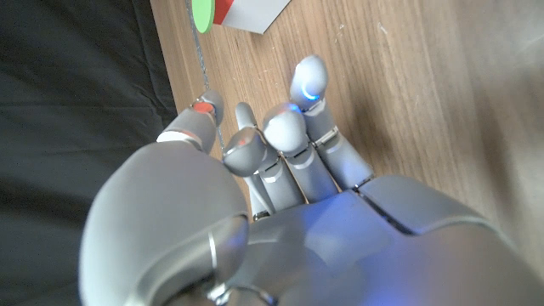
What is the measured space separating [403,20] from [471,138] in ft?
0.28

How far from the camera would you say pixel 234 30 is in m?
0.29

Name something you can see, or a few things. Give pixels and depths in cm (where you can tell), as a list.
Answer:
- coin (202,13): 18.2 cm
- red box (247,11)

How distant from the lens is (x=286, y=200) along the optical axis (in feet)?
0.33

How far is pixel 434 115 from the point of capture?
12.9 cm

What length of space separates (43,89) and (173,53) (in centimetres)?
30.0

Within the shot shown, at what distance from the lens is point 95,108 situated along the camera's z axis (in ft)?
1.62

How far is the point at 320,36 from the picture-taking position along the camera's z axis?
7.11 inches

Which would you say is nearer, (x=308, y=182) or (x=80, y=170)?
(x=308, y=182)

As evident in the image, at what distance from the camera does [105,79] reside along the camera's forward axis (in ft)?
1.68

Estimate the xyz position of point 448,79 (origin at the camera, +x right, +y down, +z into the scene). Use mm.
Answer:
(115, -46, 120)

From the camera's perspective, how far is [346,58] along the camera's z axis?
0.17m

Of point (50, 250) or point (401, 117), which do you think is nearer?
point (401, 117)

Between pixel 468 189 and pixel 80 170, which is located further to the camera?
pixel 80 170

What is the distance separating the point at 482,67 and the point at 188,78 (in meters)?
0.50

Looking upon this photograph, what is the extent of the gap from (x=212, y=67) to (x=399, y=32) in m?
0.31

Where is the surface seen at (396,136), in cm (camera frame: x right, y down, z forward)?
(10.1, -1.6, 14.9)

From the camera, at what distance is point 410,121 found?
0.459ft
